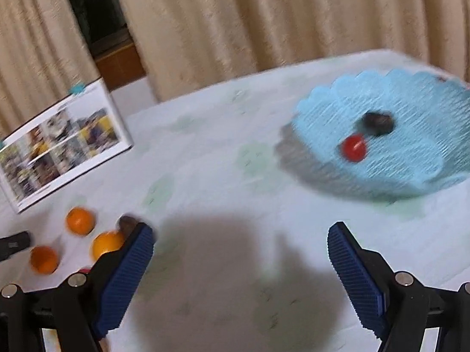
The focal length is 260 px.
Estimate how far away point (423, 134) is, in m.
0.250
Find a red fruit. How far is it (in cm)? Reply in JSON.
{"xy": [353, 147], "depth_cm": 24.1}
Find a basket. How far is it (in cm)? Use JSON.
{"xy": [433, 155], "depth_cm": 22.0}
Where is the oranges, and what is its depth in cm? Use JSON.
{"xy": [81, 220], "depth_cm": 27.3}
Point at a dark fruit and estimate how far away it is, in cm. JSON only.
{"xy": [378, 123], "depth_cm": 25.9}
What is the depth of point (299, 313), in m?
0.151
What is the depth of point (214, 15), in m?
0.578
